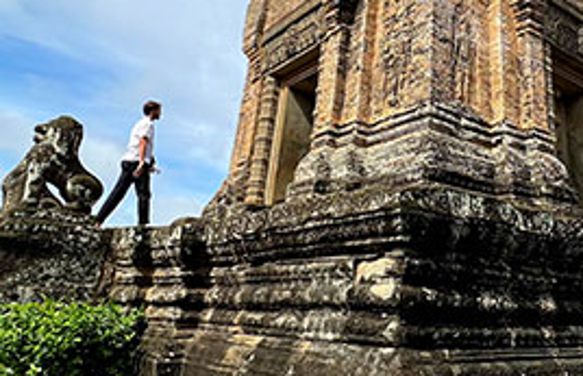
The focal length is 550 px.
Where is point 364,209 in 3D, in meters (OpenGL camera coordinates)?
(0.49, -0.13, -3.54)

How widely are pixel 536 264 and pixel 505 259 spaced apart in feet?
1.12

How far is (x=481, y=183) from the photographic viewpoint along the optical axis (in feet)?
16.3

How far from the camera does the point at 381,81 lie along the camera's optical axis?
5.96 metres

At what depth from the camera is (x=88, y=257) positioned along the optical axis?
6.56 meters

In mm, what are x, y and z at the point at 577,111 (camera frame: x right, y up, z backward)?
(4285, 1107, -7410)

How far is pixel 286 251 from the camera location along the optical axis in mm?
4481

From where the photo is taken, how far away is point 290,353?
404cm

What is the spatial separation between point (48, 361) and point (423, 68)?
409 centimetres

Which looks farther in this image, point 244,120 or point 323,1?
point 244,120

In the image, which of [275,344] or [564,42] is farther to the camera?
[564,42]

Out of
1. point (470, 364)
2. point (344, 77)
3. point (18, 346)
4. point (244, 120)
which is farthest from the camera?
point (244, 120)

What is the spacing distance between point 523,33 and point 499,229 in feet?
11.5

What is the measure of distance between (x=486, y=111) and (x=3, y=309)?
494cm

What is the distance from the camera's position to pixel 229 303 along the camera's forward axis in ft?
17.2

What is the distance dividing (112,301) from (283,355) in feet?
9.93

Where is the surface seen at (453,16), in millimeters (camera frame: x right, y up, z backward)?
(1814, 1930, -5729)

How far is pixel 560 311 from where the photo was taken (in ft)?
12.7

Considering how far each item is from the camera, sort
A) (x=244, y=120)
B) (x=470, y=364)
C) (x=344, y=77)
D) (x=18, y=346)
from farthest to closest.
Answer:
1. (x=244, y=120)
2. (x=344, y=77)
3. (x=18, y=346)
4. (x=470, y=364)

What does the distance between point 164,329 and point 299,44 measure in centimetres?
417

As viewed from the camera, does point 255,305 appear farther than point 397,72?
No

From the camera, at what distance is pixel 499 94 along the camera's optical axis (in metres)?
5.70

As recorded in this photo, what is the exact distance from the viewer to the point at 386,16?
623 cm
